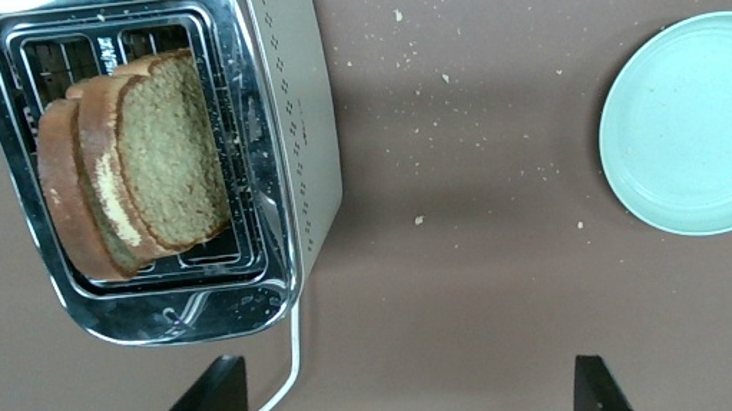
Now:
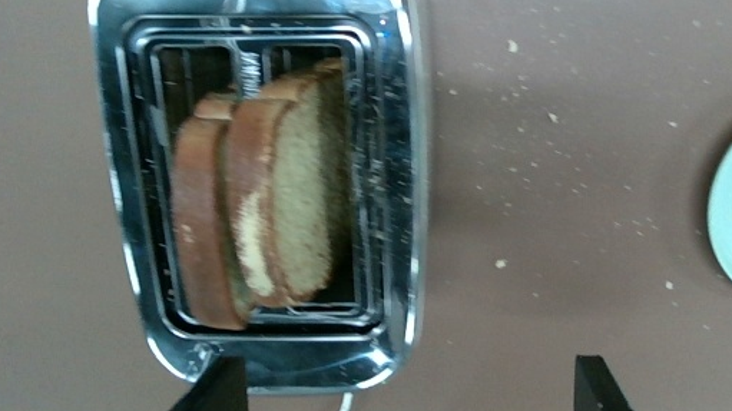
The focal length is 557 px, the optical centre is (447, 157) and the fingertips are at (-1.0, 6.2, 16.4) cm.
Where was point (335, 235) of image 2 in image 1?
[218, 195]
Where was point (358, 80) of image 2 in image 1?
[204, 53]
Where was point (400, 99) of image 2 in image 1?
[242, 65]
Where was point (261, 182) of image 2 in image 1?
[110, 144]
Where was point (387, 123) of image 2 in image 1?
[234, 88]
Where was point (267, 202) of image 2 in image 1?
[118, 161]
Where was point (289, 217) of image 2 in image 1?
[152, 176]
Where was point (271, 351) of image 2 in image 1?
[170, 302]
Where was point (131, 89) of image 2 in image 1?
[7, 81]
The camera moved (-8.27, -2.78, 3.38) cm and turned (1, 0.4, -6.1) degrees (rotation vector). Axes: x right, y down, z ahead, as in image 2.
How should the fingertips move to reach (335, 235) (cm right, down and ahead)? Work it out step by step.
Same point in image 1: (218, 195)
Lens distortion: small
Corrected for the turn = (218, 195) rotated by (-1, -0.4, 6.1) degrees = (210, 180)
Parallax in x = 210 - 335 = -125 px
Pixels from centre = 210 - 447 = -237 px
Depth = (focal length * move right - pixels from centre * move ahead) / parallax = (557 * (-8.27) - (-237) * 3.38) / (-125) = (-4606.39 - (-801.06)) / (-125) = -3805.33 / (-125) = 30.4 cm
Right of the camera = (x - centre x) * depth / focal length = (335 - 447) * 30.4 / 557 = -6.1 cm
Down from the camera = (y - centre y) * depth / focal length = (235 - 157) * 30.4 / 557 = 4.3 cm
Offset = (right, down, depth) - fingertips = (-6.1, 4.3, 30.4) - (-1.0, 6.2, 16.4) = (-5.1, -1.9, 14.0) cm
Would closing now pinch that exact spot? no
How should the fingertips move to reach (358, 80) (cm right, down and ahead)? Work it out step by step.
Same point in image 1: (204, 53)
Lens distortion: small
Corrected for the turn = (204, 53) rotated by (-1, -0.4, 6.1) degrees = (212, 37)
Parallax in x = 212 - 358 = -146 px
Pixels from centre = 212 - 447 = -235 px
Depth = (focal length * move right - pixels from centre * move ahead) / parallax = (557 * (-8.27) - (-235) * 3.38) / (-146) = (-4606.39 - (-794.3)) / (-146) = -3812.09 / (-146) = 26.1 cm
Right of the camera = (x - centre x) * depth / focal length = (358 - 447) * 26.1 / 557 = -4.2 cm
Down from the camera = (y - centre y) * depth / focal length = (80 - 157) * 26.1 / 557 = -3.6 cm
Offset = (right, down, depth) - fingertips = (-4.2, -3.6, 26.1) - (-1.0, 6.2, 16.4) = (-3.2, -9.8, 9.7) cm
Would closing now pinch that exact spot? no
